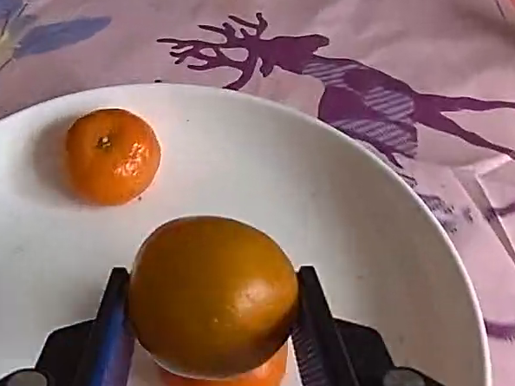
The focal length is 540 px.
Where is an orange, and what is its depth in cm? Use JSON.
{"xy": [111, 147], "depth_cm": 22.2}
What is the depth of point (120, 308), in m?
0.104
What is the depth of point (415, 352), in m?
0.182
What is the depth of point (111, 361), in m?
0.086
